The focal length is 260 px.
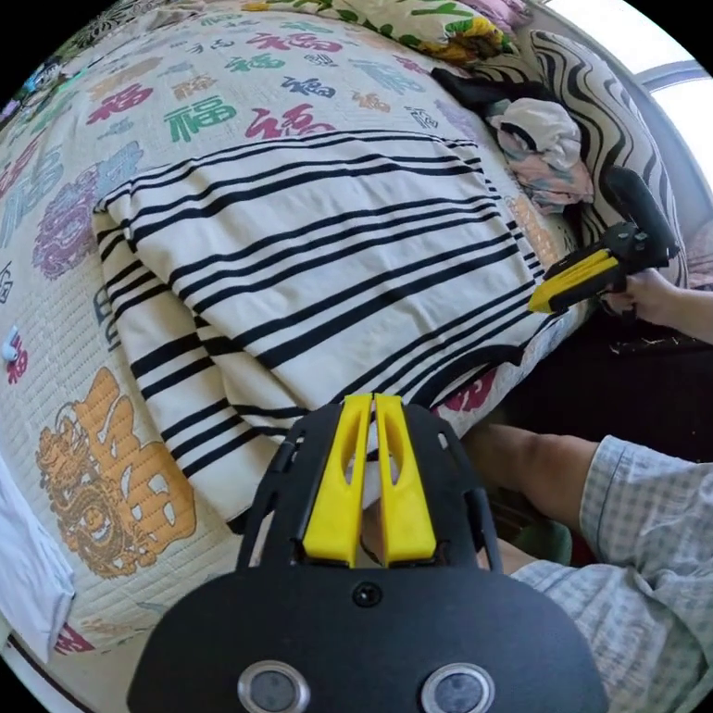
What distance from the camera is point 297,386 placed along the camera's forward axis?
0.19 metres

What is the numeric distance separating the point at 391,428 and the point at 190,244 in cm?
18.7

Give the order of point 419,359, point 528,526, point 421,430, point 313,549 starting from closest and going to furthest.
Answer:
point 313,549 → point 421,430 → point 419,359 → point 528,526

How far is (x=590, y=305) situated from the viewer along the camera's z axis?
0.47 meters

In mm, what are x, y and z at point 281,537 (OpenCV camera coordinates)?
(-21, 48, 57)

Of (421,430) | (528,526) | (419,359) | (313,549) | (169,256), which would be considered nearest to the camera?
(313,549)

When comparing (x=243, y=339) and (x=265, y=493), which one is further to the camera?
(x=243, y=339)

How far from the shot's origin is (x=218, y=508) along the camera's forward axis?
16.7 cm

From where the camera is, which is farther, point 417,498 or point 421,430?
point 421,430

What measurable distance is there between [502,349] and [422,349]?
0.11 m

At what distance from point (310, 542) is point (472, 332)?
263 mm

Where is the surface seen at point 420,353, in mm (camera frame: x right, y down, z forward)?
(62, -4, 245)

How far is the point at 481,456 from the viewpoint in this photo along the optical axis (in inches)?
19.90

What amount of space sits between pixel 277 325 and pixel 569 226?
747mm

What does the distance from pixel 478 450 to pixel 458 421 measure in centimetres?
30.6

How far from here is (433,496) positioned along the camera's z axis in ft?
0.22

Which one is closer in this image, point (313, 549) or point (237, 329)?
point (313, 549)

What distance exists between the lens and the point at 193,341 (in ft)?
0.61

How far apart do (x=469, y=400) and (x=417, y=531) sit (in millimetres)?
264

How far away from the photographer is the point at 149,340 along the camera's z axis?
0.558 ft

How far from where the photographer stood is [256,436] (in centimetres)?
19.2

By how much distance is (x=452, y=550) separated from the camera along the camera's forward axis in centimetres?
5.1

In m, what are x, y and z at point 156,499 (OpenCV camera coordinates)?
(-0.173, 0.113, 0.159)
